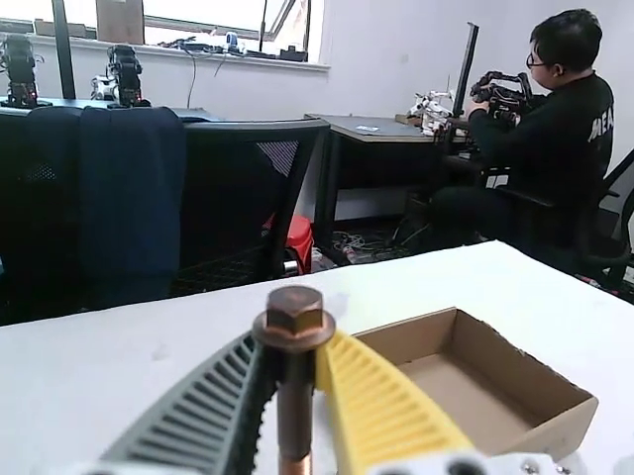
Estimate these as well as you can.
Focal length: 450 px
- the windowsill seen at (229, 57) z distance from camera (inches): 92.2
- far object the surface at (329, 300) vs the surface at (504, 19): surface at (504, 19)
